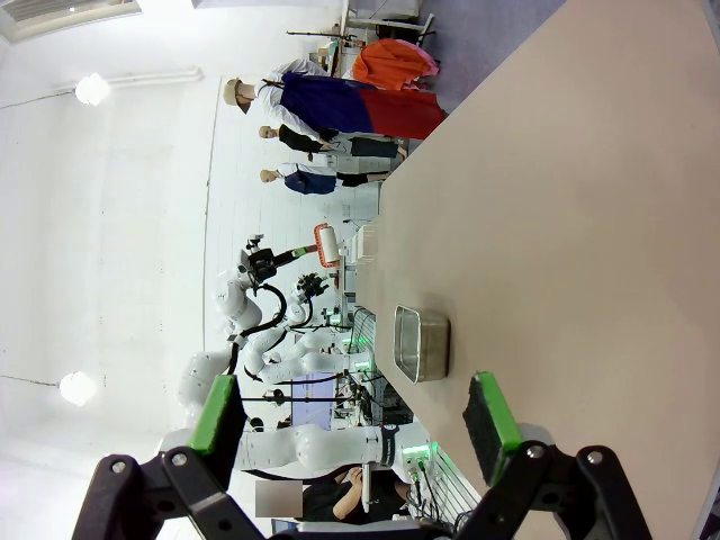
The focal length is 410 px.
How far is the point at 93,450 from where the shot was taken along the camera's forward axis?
147.33 inches

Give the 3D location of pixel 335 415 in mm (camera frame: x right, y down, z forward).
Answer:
(-196, 1030, 2883)

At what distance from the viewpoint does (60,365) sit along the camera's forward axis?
147.83 inches

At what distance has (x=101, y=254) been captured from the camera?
3998mm

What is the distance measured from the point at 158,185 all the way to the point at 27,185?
182.5 centimetres

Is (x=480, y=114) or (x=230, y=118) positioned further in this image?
(x=230, y=118)

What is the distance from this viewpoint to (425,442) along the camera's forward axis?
110.7 centimetres

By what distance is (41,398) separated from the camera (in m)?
3.63

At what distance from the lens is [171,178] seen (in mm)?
4267

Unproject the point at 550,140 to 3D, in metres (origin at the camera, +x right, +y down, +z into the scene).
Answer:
(0.201, -0.145, 0.388)

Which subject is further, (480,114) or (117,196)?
(117,196)

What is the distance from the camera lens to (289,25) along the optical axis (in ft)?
12.58

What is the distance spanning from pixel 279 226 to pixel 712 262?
467.7 centimetres

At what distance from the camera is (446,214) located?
2.316ft

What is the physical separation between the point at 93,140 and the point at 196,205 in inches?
64.38

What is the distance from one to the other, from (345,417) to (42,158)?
466.0cm

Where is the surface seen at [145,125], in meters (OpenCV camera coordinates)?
(-2.603, -1.806, 4.195)

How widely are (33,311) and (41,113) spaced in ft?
8.28

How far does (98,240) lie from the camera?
399.0cm

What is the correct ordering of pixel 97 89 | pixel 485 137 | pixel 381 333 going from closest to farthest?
pixel 485 137, pixel 381 333, pixel 97 89

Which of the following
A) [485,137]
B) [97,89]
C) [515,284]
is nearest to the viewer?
[515,284]

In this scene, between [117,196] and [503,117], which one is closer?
[503,117]

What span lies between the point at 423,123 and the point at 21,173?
4.77 metres
